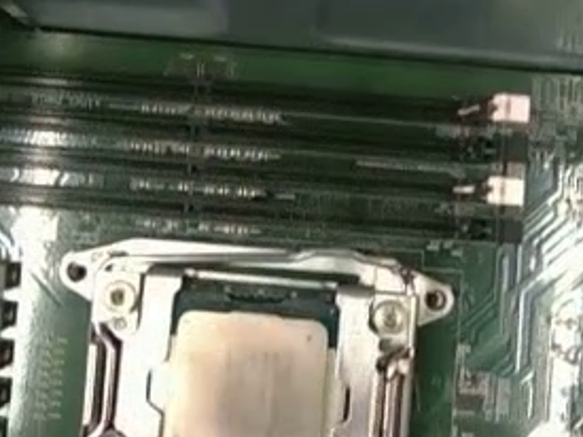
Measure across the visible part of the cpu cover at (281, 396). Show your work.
Real span ~ 8.2 cm
Opposite edges: (85, 385), (409, 404)
Span in the image = sqrt((409 - 85)**2 + (404 - 385)**2) = 325 px
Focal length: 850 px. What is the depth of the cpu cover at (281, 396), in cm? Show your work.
Distance from the camera = focal length * real span / span in the image = 850 * 8.2 / 325 = 21.4 cm
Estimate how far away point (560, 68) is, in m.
0.225
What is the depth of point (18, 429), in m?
0.216
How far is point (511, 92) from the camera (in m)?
0.226
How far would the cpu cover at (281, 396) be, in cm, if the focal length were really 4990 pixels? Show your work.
Distance from the camera = focal length * real span / span in the image = 4990 * 8.2 / 325 = 125.9 cm
